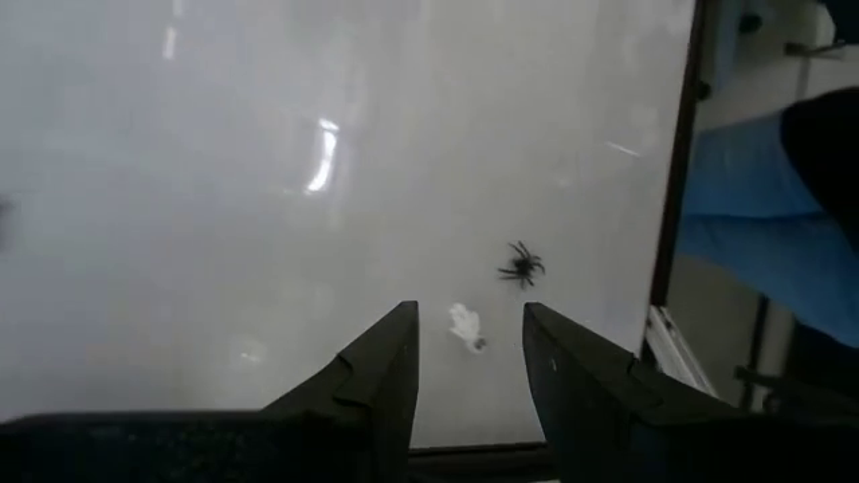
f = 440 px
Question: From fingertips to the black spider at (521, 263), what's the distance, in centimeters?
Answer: approx. 19.7 cm

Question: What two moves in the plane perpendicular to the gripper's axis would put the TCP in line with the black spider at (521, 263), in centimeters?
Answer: right 5.0 cm / down 5.9 cm

